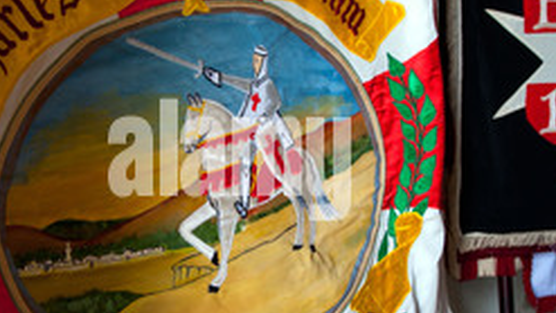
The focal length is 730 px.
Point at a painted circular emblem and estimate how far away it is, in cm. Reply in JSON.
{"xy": [190, 192], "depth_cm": 106.5}
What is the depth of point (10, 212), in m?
0.92
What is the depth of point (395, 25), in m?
1.23
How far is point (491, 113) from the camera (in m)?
1.39
